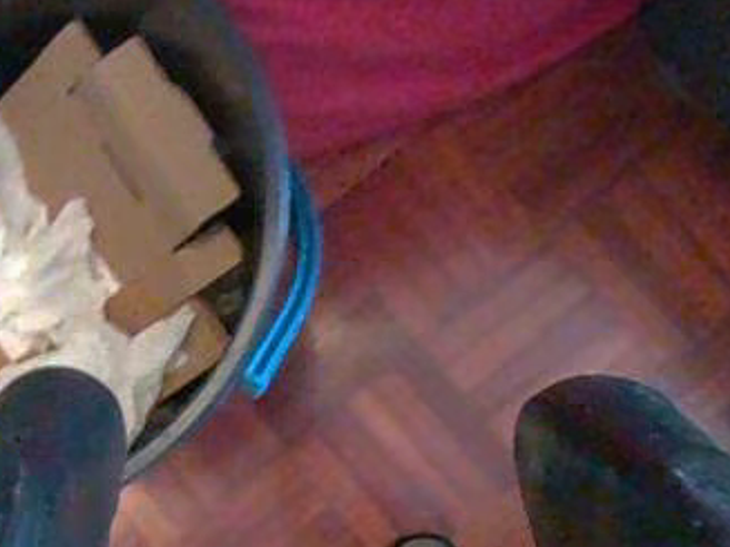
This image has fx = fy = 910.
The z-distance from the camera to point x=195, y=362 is 52 centimetres.
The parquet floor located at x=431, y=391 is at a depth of 65 centimetres.
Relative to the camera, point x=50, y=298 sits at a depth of 52 centimetres.
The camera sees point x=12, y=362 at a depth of 52 centimetres.
